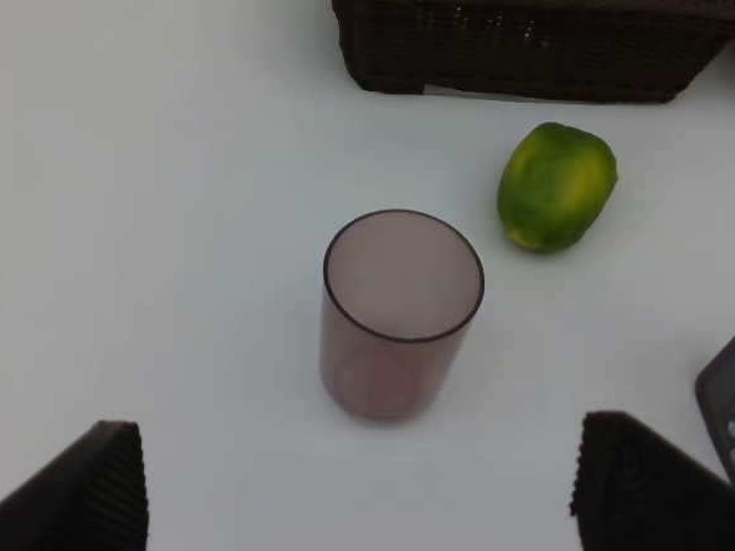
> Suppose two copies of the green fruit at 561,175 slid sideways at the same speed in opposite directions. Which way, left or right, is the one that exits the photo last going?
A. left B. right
A
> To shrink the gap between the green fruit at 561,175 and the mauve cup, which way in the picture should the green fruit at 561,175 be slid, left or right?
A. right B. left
B
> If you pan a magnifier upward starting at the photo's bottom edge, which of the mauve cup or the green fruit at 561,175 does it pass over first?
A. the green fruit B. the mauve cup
B
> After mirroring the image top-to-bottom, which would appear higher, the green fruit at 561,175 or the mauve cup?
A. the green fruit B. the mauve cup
B
